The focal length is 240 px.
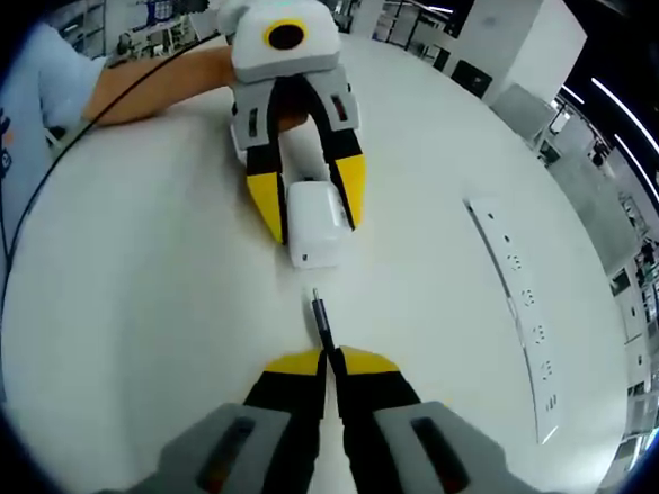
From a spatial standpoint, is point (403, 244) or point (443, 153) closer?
point (403, 244)

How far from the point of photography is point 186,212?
0.163 m

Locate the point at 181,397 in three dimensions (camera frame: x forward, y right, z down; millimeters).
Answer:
(97, -85, 87)

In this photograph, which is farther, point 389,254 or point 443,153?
point 443,153

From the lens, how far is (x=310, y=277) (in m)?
0.157

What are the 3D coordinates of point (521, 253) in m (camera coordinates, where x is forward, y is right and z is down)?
(0.223, 0.235, 0.009)

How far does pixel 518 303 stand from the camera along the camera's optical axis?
7.14 inches

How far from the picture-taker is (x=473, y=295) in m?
0.177

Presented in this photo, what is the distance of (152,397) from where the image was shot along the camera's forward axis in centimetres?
9.0

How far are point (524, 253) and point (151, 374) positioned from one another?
38.0cm

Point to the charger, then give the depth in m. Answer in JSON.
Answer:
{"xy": [315, 225], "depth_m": 0.140}

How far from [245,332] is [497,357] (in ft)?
0.647

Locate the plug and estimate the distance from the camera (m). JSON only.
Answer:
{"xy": [319, 311], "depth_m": 0.134}

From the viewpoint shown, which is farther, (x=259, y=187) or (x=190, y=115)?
(x=190, y=115)

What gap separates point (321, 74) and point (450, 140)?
0.960 ft

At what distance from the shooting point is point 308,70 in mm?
141

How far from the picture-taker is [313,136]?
0.821ft

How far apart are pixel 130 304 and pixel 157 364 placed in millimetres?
46

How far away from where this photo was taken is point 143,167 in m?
0.178
